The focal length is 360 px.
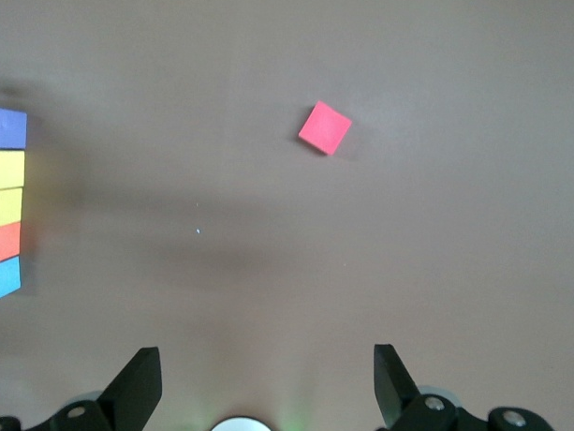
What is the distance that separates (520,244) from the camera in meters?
0.640

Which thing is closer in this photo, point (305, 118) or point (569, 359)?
point (305, 118)

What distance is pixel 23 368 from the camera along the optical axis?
2.302 feet

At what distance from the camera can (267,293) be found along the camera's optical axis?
2.181 ft

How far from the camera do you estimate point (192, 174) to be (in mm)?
628

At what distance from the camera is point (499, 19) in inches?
22.58

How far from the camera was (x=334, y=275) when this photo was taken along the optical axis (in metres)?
0.657

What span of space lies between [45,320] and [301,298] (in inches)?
19.17

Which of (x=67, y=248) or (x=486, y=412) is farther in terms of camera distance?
(x=486, y=412)

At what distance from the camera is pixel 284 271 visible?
65.7cm

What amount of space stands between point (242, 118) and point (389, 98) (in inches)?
9.71

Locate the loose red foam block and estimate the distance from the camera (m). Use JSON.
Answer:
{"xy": [324, 128], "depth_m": 0.556}

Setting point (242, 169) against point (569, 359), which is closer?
point (242, 169)

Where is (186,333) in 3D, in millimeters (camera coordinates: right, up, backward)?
(-189, -222, -682)

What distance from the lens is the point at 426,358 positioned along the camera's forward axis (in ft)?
2.243

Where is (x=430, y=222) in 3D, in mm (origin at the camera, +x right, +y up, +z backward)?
(253, -13, -636)

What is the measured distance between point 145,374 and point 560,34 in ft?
2.458

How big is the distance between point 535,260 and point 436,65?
1.285ft
